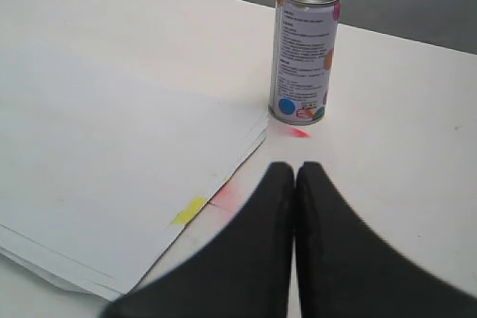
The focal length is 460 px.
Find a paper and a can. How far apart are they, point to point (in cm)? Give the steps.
Paper: at (102, 156), depth ≈ 40.1 cm
Can: at (305, 55), depth ≈ 42.7 cm
Gap in the image plane ≈ 19.7 cm
Depth gap = 42.7 - 40.1 = 2.6 cm
Total distance = √(gap in the image plane² + depth gap²) = √(19.7² + 2.6²) = 19.9 cm
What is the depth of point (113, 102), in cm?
47.3
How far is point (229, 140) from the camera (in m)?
0.43
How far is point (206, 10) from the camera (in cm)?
70.2
